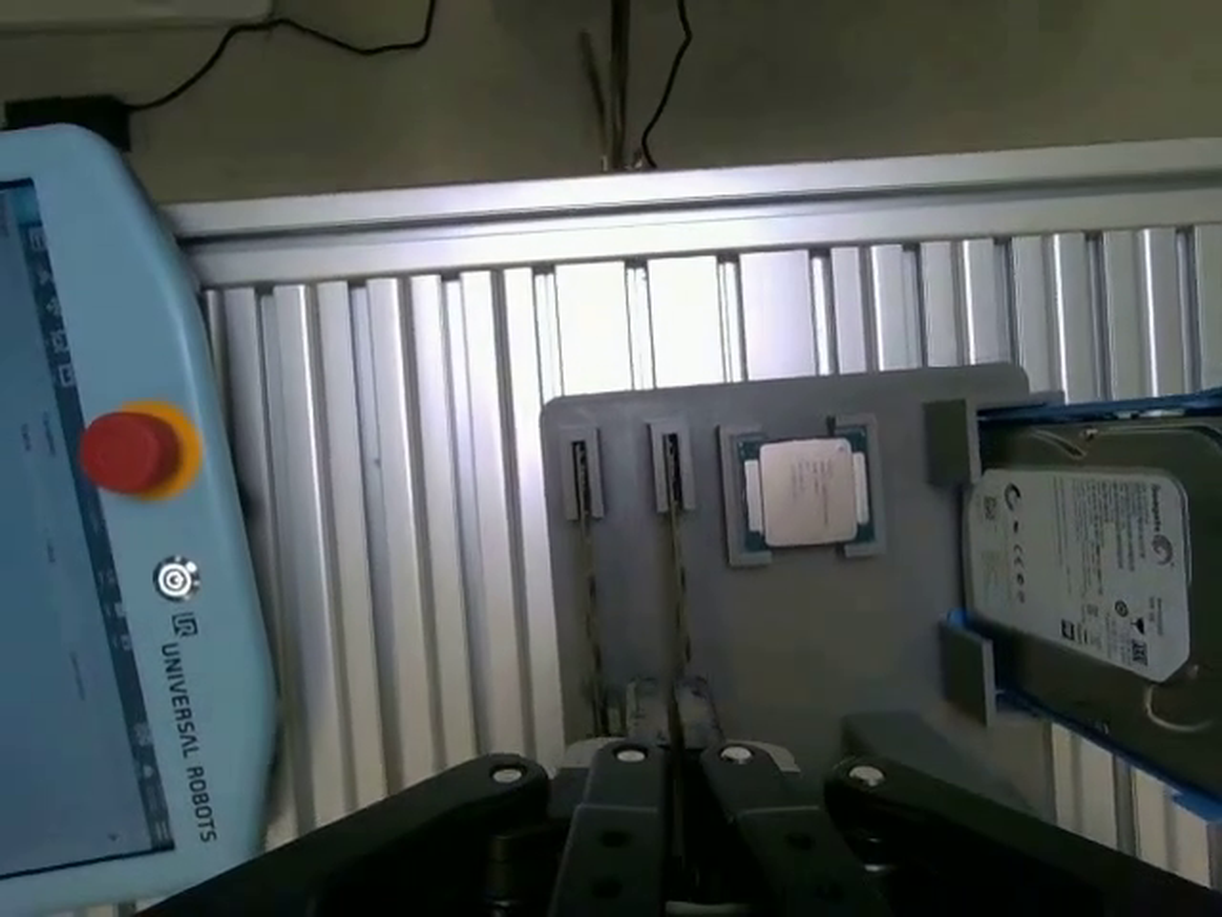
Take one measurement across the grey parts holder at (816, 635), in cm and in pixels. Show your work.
Actual span ~ 17.2 cm
Edges: (554, 591), (958, 561)
Span in pixels = sqrt((958 - 554)**2 + (591 - 561)**2) = 405 px
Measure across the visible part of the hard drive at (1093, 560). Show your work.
Actual span ~ 10.1 cm
Edges: (1093, 417), (1093, 732)
Span in pixels = 732 - 417 = 315 px
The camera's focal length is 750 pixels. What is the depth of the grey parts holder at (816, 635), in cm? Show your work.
Depth = focal length * actual span / span in pixels = 750 * 17.2 / 405 = 31.9 cm
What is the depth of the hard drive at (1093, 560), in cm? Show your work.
Depth = focal length * actual span / span in pixels = 750 * 10.1 / 315 = 24.0 cm
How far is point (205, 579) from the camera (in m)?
0.283
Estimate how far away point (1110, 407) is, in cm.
22.6
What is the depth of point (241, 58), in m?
1.159
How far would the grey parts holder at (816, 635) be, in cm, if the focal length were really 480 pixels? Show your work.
Depth = focal length * actual span / span in pixels = 480 * 17.2 / 405 = 20.4 cm
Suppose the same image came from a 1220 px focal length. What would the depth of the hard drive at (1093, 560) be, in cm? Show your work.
Depth = focal length * actual span / span in pixels = 1220 * 10.1 / 315 = 39.1 cm
